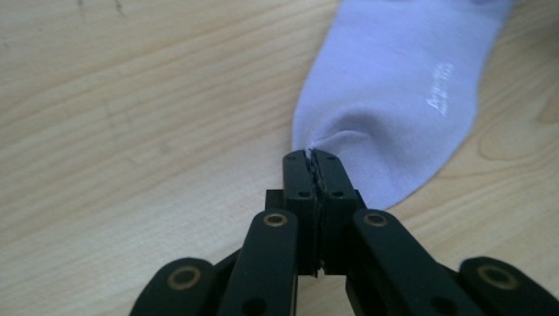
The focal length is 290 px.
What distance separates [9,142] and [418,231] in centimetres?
20.1

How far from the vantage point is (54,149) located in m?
0.14

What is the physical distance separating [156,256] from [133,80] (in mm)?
93

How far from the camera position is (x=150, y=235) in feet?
0.42

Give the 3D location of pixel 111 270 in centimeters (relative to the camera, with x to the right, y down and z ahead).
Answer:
(-7.2, 4.8, 12.1)

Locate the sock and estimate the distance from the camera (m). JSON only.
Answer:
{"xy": [396, 84], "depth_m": 0.146}

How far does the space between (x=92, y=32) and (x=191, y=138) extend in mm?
93

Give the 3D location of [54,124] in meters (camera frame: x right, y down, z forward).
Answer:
(-0.114, -0.017, 0.144)

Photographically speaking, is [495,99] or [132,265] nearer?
[132,265]

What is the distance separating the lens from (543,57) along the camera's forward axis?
0.17 metres

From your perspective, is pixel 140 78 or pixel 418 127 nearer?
pixel 418 127

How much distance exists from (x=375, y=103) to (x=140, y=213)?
11.8 cm

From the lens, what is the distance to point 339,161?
0.10 meters

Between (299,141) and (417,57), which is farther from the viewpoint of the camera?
(417,57)

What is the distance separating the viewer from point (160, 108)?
0.489ft

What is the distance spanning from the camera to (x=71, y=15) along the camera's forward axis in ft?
0.55

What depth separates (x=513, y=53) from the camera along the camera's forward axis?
17.0 centimetres

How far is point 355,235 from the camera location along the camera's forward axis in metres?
0.07
